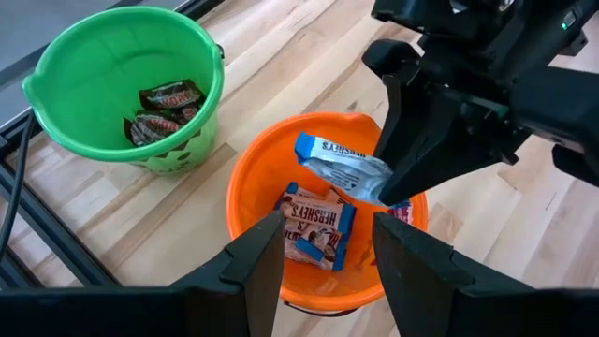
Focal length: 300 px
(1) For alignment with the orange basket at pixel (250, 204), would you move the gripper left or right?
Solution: left
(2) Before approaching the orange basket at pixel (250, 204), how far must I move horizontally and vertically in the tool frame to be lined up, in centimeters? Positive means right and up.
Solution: (-5.9, -7.0)
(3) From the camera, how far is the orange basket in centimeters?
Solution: 28.2
